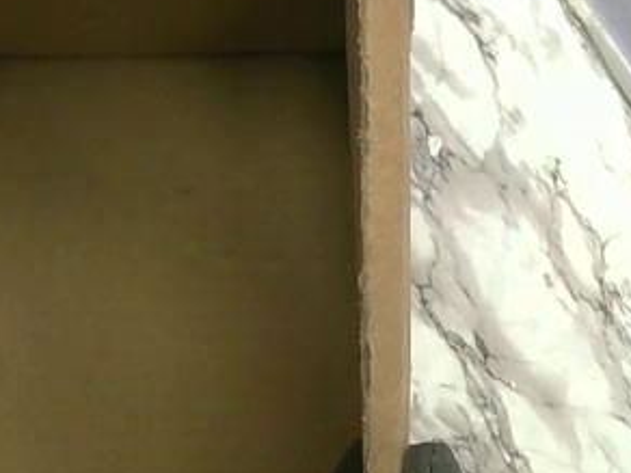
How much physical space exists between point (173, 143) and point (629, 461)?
33.9 cm

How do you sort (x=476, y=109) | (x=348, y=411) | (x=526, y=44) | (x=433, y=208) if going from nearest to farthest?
(x=348, y=411) → (x=433, y=208) → (x=476, y=109) → (x=526, y=44)

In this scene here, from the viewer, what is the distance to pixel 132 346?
17.2 cm

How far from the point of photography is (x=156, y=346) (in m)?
0.172

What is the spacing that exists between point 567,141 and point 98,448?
0.361 meters

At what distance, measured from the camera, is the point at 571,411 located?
0.412 metres

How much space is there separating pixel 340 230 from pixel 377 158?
0.066 metres

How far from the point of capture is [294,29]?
16.9 centimetres

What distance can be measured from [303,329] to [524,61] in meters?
0.337

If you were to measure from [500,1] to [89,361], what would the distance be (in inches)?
14.34

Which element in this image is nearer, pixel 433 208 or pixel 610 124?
pixel 433 208

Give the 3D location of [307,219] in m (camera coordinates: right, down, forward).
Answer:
(-0.001, -0.003, 0.175)

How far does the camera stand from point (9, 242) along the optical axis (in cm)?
17.7

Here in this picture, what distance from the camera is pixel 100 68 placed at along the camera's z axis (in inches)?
7.15

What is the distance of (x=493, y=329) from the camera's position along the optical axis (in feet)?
1.321

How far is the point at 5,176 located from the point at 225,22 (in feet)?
0.177

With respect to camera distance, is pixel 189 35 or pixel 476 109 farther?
pixel 476 109

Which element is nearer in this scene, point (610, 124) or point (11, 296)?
point (11, 296)

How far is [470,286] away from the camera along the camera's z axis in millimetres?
403

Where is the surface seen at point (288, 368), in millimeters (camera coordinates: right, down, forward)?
(-5, 26, 169)

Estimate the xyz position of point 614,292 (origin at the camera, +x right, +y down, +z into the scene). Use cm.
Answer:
(16.4, 3.0, 45.2)

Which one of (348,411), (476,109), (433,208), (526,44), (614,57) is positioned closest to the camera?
(348,411)

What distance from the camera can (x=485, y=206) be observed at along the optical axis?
42.3cm
